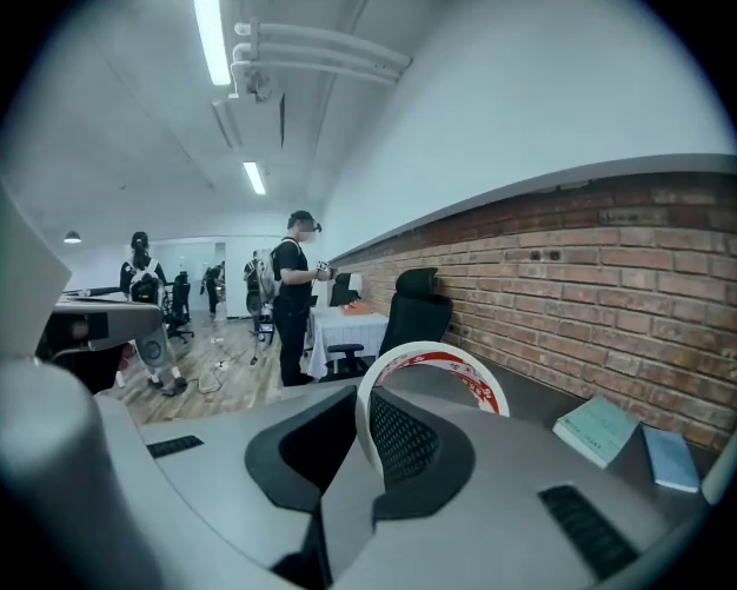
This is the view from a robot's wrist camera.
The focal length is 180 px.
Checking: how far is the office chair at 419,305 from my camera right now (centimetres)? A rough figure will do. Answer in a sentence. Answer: It's about 93 cm away.
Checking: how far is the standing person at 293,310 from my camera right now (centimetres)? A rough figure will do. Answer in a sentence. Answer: It's about 124 cm away.
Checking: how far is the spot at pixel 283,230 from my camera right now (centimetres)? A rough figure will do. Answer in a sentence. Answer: It's about 388 cm away.
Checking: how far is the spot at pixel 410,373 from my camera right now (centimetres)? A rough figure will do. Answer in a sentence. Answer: It's about 57 cm away.
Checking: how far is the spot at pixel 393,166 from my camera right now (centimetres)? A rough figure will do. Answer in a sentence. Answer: It's about 107 cm away.
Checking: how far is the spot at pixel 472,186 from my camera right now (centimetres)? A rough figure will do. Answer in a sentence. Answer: It's about 56 cm away.
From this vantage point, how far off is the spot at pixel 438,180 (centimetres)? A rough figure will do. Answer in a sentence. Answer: The spot at pixel 438,180 sits about 73 cm away.
